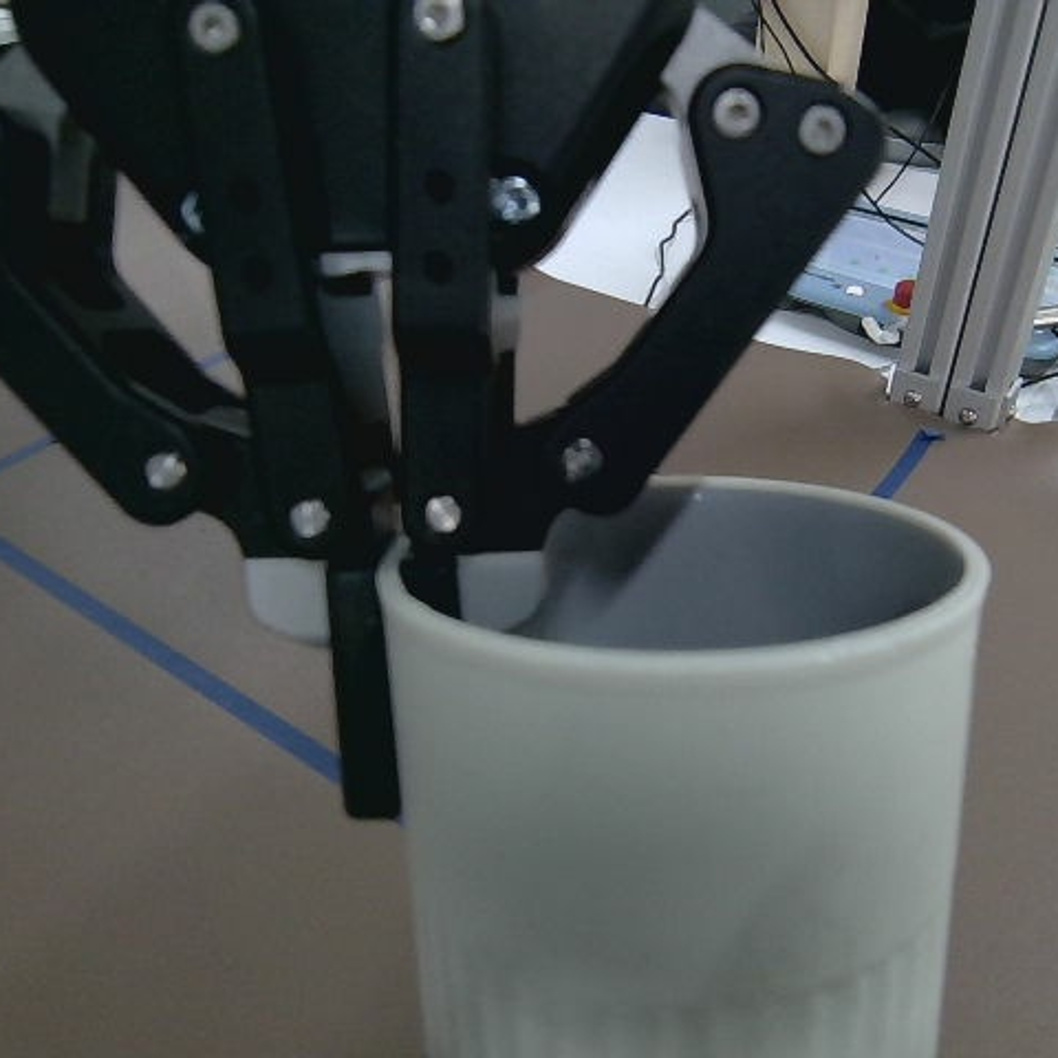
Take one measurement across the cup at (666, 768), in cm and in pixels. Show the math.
Actual span ~ 7.0 cm
Edges: (402, 768), (964, 768)
Apparent span = 964 - 402 = 562 px
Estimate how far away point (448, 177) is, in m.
0.115
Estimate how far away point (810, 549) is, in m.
0.163
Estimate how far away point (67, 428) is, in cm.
12.8
